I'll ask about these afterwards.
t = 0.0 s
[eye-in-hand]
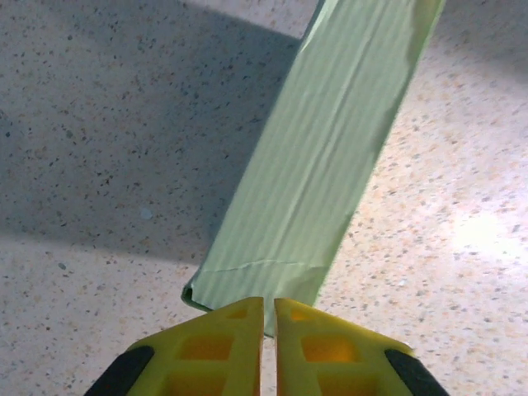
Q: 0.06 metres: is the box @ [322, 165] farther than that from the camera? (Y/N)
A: Y
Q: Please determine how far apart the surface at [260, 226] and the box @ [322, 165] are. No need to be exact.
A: ~0.03 metres
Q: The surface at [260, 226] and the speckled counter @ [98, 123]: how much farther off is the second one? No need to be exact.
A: ~0.10 metres
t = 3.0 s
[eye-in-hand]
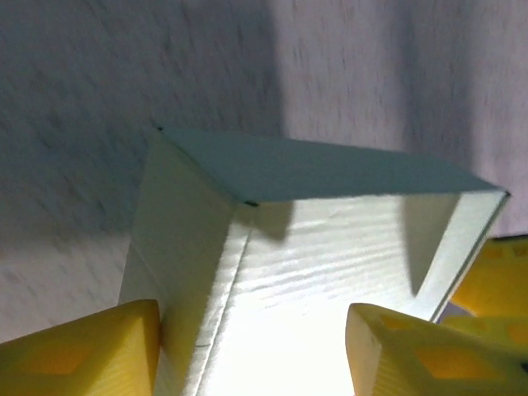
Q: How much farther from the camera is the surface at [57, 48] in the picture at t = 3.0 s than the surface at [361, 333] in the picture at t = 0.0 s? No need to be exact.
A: 0.05 metres
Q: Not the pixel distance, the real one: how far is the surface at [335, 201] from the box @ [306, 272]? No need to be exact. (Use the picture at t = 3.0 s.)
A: ~0.02 metres
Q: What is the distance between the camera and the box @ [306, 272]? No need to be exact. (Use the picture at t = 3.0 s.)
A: ~0.10 metres
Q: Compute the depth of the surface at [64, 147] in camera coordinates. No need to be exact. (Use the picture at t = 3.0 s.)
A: ~0.13 metres
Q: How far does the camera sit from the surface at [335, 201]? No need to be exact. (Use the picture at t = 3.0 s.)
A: ~0.10 metres
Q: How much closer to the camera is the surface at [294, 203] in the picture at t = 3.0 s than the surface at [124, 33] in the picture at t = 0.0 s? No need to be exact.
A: 0.12 metres
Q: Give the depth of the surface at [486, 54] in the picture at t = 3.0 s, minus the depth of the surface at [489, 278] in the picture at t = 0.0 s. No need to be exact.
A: 0.13 metres
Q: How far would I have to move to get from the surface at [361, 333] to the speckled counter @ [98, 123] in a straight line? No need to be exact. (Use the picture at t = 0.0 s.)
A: ~0.20 metres
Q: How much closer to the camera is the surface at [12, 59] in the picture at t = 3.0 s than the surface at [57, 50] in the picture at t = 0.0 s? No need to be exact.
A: 0.09 metres
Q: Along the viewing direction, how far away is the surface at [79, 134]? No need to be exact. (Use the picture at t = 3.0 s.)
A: ~0.13 metres
